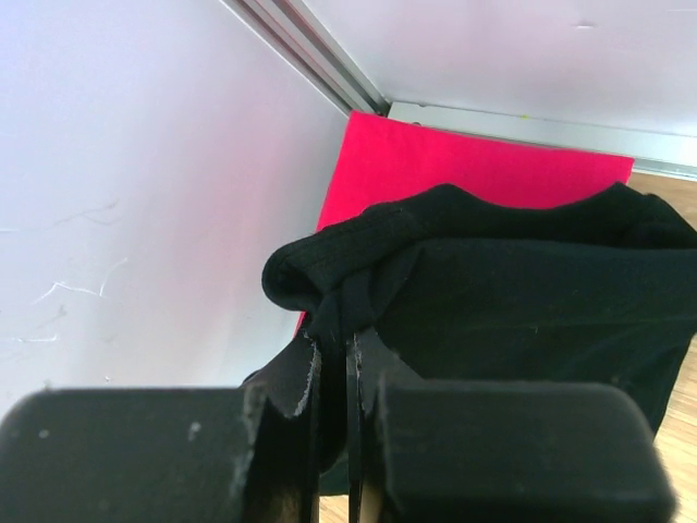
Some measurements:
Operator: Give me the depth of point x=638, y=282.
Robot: It's 19.8 cm away.
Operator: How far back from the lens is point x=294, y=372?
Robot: It's 8.9 cm away.
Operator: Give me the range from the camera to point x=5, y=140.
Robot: Close to 22.4 cm.
